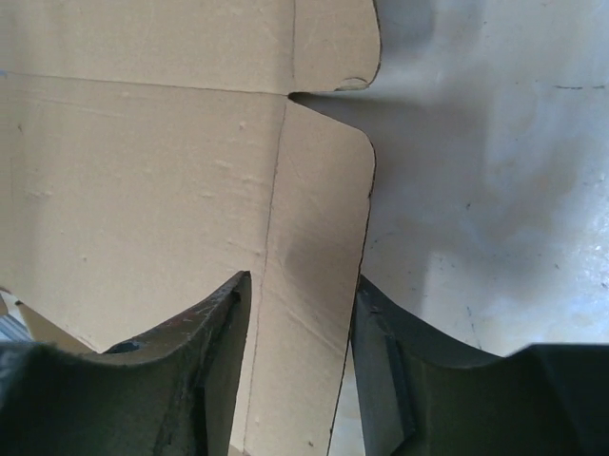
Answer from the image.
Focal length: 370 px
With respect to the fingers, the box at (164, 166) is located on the left.
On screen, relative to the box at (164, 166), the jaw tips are lower.
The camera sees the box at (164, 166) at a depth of 195 mm.
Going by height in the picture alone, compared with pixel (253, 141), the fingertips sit lower.
